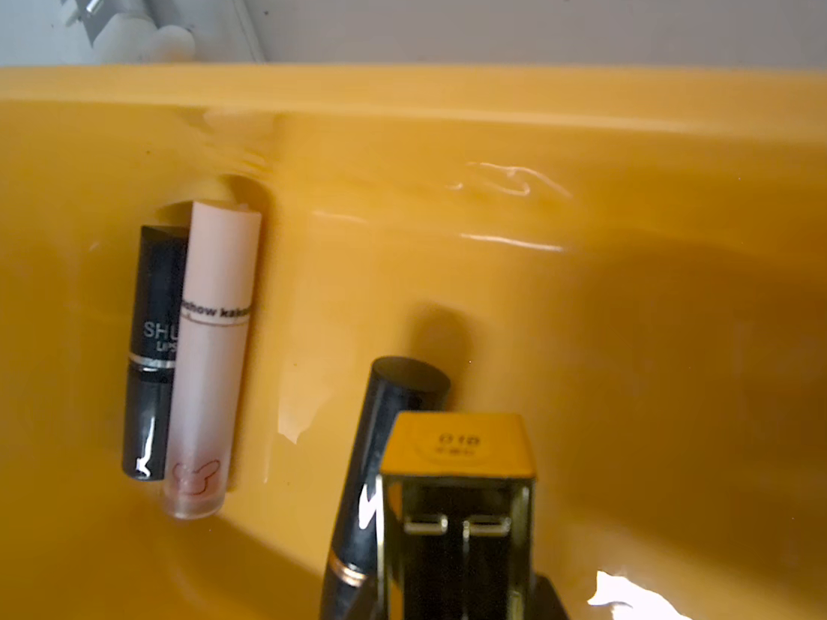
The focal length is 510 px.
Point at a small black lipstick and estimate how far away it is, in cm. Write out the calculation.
Location: (163, 241)
Opposite edges: (140, 479), (165, 227)
Span in pixels = √((165 − 140)² + (479 − 227)²) = 253 px
Actual span ≈ 7.5 cm
Depth = focal length × actual span / span in pixels = 510 × 7.5 / 253 = 15.1 cm
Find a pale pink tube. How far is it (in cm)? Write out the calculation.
Location: (223, 226)
Opposite edges: (192, 518), (227, 205)
Span in pixels = √((227 − 192)² + (518 − 205)²) = 315 px
Actual span ≈ 9.1 cm
Depth = focal length × actual span / span in pixels = 510 × 9.1 / 315 = 14.7 cm
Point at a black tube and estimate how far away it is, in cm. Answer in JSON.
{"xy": [408, 385], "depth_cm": 12.1}
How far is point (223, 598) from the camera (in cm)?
17.1
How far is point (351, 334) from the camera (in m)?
0.14
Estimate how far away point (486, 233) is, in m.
0.12
